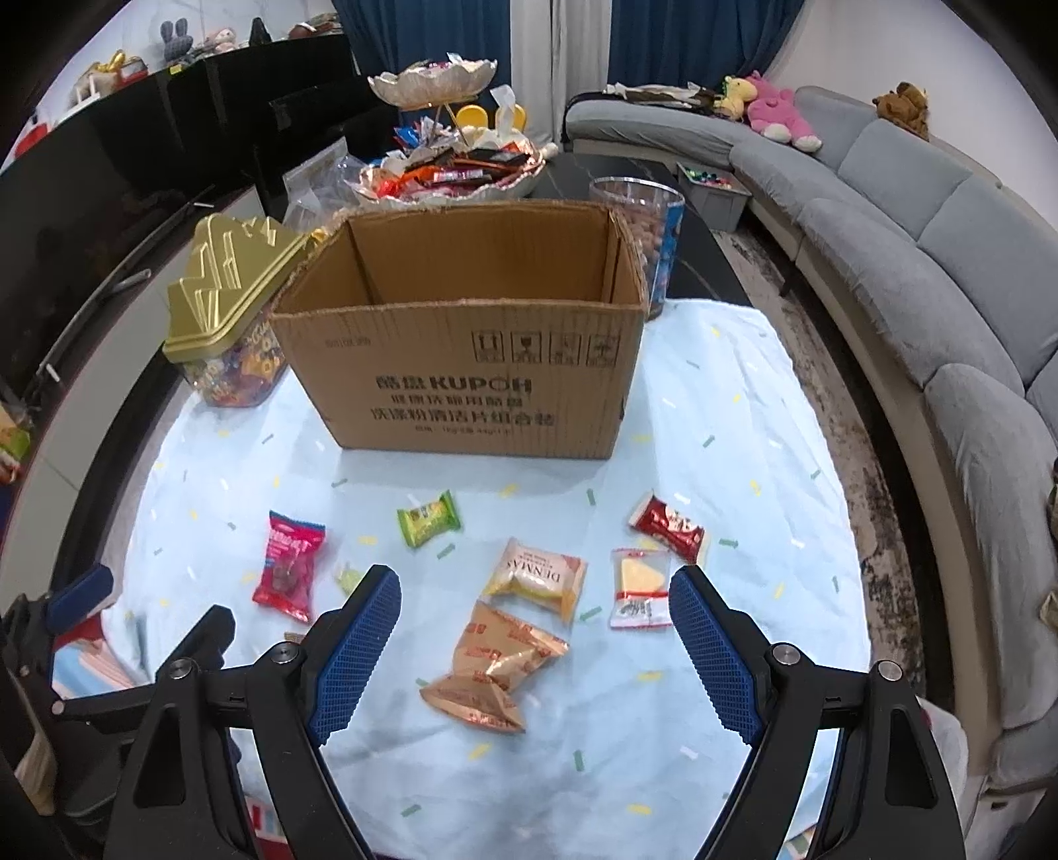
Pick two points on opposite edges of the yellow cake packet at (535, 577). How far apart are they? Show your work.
Actual size: about 5.6 cm
Opposite edges: (498, 564), (579, 593)
Apparent size = sqrt((579 - 498)^2 + (593 - 564)^2) = 86 px
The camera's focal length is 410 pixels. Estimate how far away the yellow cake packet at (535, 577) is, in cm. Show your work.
Depth = focal length * actual size / apparent size = 410 * 5.6 / 86 = 26.7 cm
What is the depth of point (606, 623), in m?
0.252
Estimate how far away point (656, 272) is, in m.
0.370
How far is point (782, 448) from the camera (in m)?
0.323
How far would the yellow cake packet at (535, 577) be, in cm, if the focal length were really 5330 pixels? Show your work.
Depth = focal length * actual size / apparent size = 5330 * 5.6 / 86 = 347.1 cm
